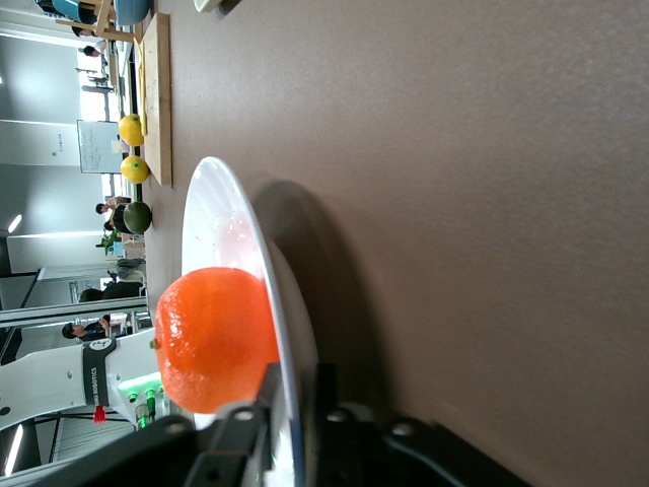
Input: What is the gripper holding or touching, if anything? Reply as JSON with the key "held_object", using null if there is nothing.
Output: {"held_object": "rim of the white dish"}
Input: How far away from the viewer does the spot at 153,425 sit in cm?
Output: 11.0
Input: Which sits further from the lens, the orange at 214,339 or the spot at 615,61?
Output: orange at 214,339
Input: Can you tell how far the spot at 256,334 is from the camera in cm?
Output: 17.7
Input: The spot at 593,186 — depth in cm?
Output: 7.0
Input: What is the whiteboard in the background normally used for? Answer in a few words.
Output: Writing and drawing notes
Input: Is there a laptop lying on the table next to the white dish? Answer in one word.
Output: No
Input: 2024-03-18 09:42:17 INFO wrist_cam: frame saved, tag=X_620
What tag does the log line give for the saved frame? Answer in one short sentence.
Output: The tag is X_620.
